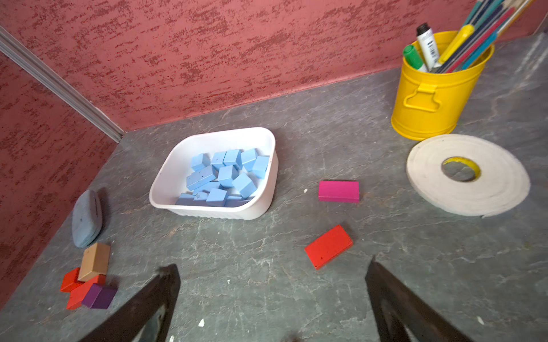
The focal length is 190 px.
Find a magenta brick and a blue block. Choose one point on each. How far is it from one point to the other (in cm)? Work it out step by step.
Magenta brick: at (335, 190), depth ≈ 30.3 cm
Blue block: at (206, 175), depth ≈ 39.4 cm
Gap across the image ≈ 23.5 cm
Depth gap = 39.4 - 30.3 = 9.1 cm
Straight-line distance = √(gap across the image² + depth gap²) = √(23.5² + 9.1²) = 25.2 cm
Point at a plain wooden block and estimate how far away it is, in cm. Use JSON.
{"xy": [94, 266], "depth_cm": 35.9}
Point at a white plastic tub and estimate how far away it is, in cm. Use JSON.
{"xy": [242, 139], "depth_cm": 39.7}
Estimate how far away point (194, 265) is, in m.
0.327
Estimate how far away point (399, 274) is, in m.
0.232
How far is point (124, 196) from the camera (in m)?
0.495
